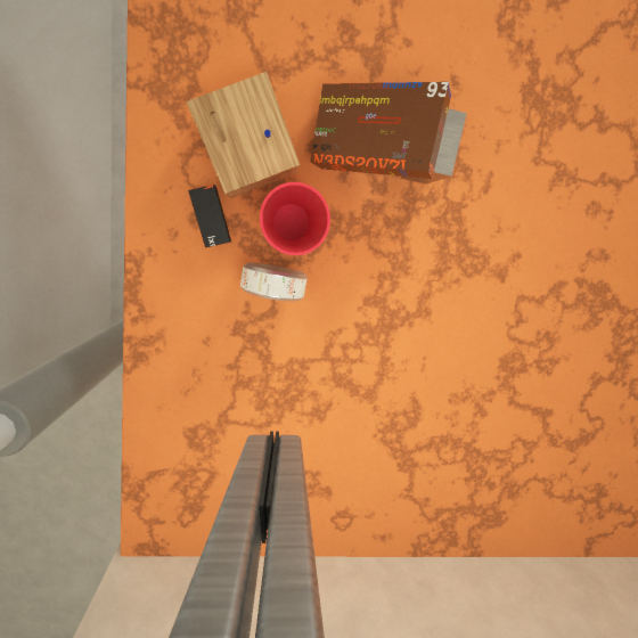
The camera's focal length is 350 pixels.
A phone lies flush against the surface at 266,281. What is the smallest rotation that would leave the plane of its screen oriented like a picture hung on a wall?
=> about 76 degrees
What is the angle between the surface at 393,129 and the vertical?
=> about 57 degrees
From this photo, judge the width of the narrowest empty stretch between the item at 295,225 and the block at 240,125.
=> about 2.4 cm
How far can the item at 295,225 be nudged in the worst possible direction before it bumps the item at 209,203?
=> about 5.7 cm
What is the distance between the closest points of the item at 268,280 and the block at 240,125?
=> about 8.6 cm
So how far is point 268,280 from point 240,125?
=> about 18.0 cm
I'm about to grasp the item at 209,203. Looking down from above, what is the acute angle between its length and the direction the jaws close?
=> about 76 degrees
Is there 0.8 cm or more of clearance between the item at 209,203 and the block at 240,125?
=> yes
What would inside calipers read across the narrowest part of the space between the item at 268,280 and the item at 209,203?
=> about 3.8 cm
